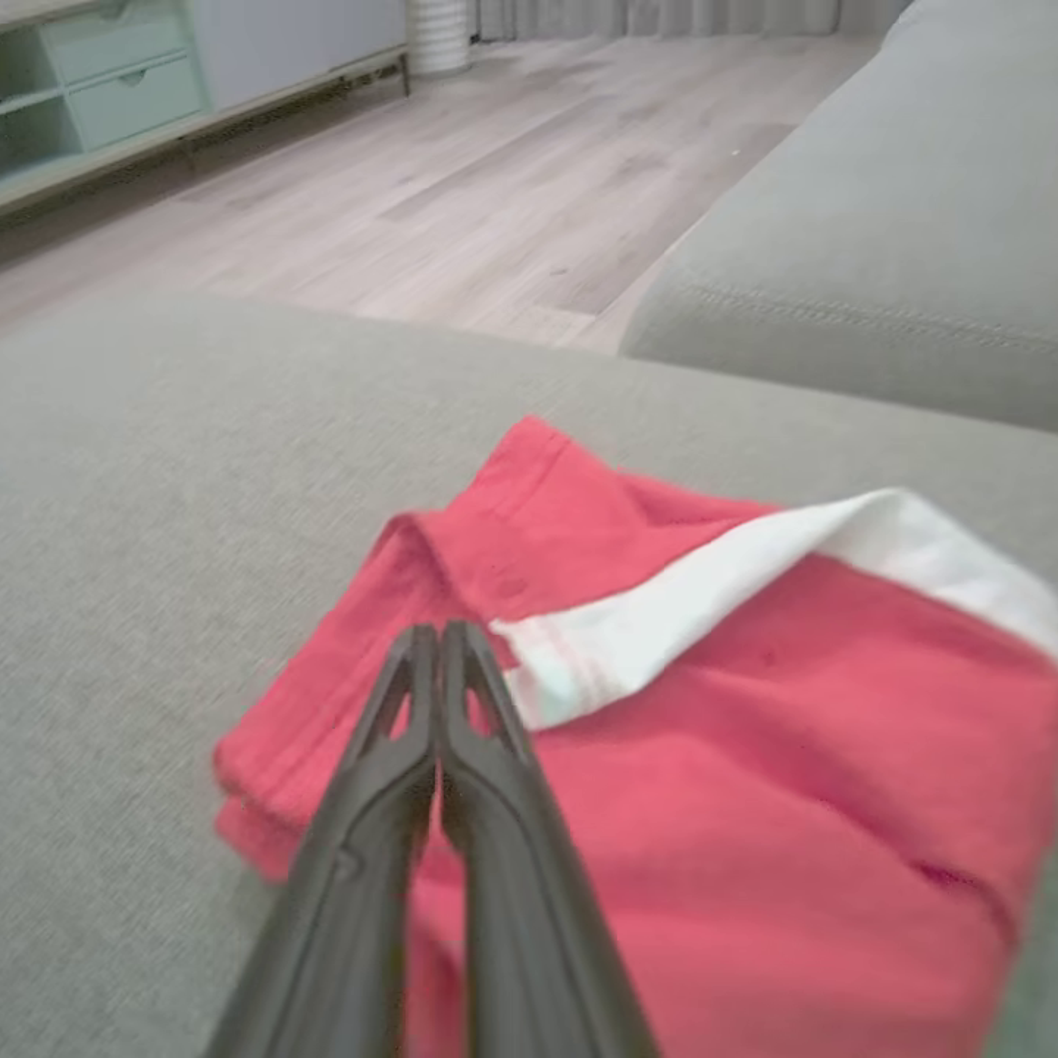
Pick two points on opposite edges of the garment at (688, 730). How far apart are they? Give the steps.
Actual size ≈ 14.3 cm
Endpoints: (353, 581), (1032, 884)
Apparent size = √((1032 - 353)² + (884 - 581)²) = 744 px
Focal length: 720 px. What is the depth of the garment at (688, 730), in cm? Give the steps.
Distance from the camera = focal length × actual size / apparent size = 720 × 14.3 / 744 = 13.8 cm
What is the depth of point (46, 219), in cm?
217.8
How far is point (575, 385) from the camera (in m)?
0.330
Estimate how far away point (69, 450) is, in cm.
34.7
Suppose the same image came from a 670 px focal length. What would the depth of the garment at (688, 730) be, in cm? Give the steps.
Distance from the camera = focal length × actual size / apparent size = 670 × 14.3 / 744 = 12.9 cm
